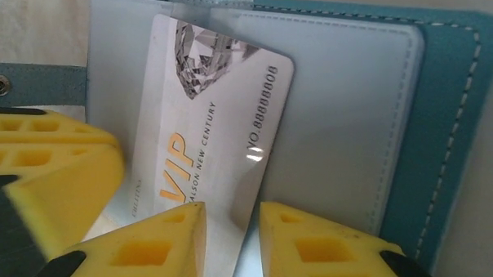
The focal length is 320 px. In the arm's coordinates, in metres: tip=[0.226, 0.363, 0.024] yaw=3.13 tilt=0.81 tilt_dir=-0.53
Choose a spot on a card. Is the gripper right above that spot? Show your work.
Card: pixel (215, 117)
Going straight down, the gripper lands at: (242, 213)
Error right in the image ~ -0.009 m
Error up in the image ~ 0.029 m
Image right, in the arm's axes = (cos(yaw), sin(yaw)) = (cos(3.13), sin(3.13)) = (-1.000, 0.012)
Image up, in the arm's axes = (-sin(yaw), cos(yaw)) = (-0.012, -1.000)
Move = error right * image right + error up * image up = -0.009 * (-1.000, 0.012) + 0.029 * (-0.012, -1.000) = (0.009, -0.029) m
Target = tip + move = (0.226, 0.363) + (0.009, -0.029) = (0.235, 0.334) m
Distance to move = sqrt(0.009**2 + (-0.029)**2) = 0.030 m
Lined up (within 0.02 m)? 0.030 >= 0.02, so no
